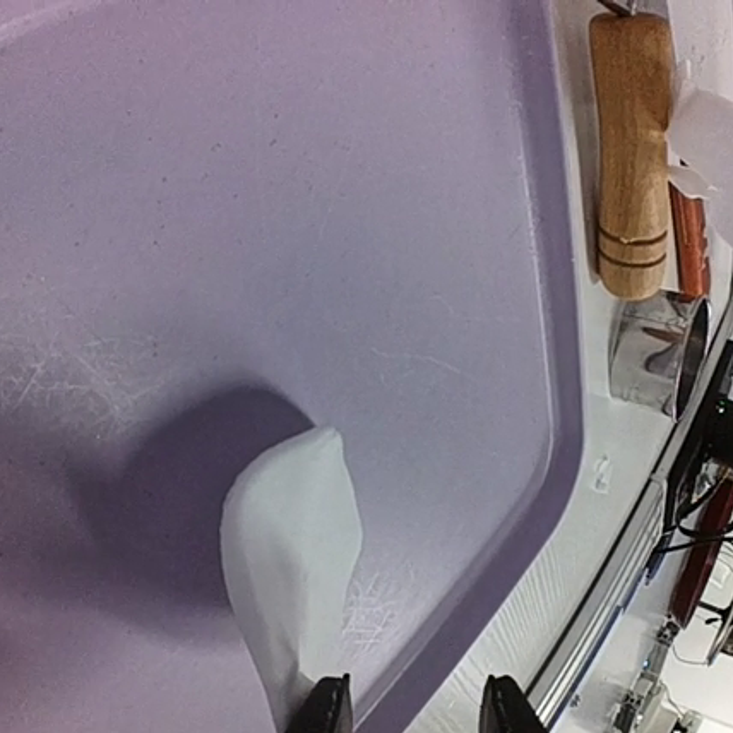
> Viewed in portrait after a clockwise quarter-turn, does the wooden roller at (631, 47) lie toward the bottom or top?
bottom
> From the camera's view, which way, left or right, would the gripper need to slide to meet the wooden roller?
right
